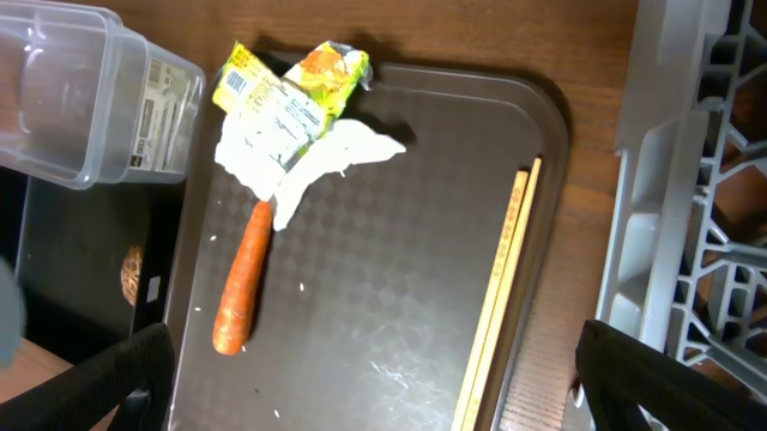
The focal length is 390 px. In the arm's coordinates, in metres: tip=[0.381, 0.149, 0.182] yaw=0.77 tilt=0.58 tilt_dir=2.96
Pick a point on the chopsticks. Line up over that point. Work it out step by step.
Chopsticks: pixel (497, 293)
Where the gripper would land: (478, 273)
Offset right in the image ≈ 0.013 m
Offset up in the image ≈ -0.013 m
Image right, in the arm's axes = (cos(yaw), sin(yaw)) = (cos(0.77), sin(0.77)) = (0.718, 0.696)
Image up, in the arm's axes = (-sin(yaw), cos(yaw)) = (-0.696, 0.718)
Move = offset right × image right + offset up × image up = 0.013 × (0.718, 0.696) + (-0.013) × (-0.696, 0.718) = (0.018, 0.000) m
New position = tip + move = (0.381, 0.149) + (0.018, 0.000) = (0.399, 0.149) m
Length of the move = √(0.018² + 0.000²) = 0.018 m
Lined up already (within 0.02 m)? 0.018 < 0.02, so yes
